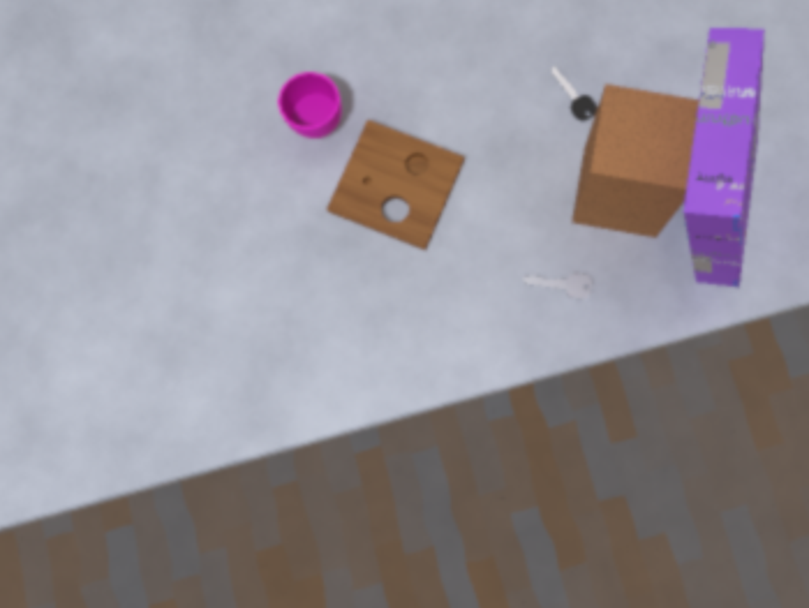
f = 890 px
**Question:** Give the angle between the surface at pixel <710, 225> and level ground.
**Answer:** Approximately 89 deg.

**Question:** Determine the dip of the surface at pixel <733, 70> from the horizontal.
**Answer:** Approximately 16 deg.

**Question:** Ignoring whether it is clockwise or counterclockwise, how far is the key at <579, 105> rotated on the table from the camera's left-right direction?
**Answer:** Approximately 56 deg.

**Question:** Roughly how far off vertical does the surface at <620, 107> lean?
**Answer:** Approximately 90 deg.

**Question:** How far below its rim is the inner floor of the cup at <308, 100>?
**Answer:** Approximately 2.8 centimetres.

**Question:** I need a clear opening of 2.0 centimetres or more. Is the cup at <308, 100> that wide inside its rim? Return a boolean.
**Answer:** True

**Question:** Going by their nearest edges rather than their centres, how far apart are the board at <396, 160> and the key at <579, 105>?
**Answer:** Approximately 9.3 centimetres.

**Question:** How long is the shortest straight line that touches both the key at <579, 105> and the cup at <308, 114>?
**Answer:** Approximately 16.8 centimetres.

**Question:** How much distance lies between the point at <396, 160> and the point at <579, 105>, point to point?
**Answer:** Approximately 15.0 centimetres.

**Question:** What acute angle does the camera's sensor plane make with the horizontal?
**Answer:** Approximately 11 deg.

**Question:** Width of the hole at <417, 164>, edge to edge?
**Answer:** Approximately 1.8 centimetres.

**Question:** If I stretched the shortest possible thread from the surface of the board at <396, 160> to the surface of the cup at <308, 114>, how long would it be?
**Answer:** Approximately 1.9 centimetres.

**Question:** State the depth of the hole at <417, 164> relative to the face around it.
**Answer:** Approximately 0.7 centimetres.

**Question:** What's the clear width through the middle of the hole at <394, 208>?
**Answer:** Approximately 2.1 centimetres.

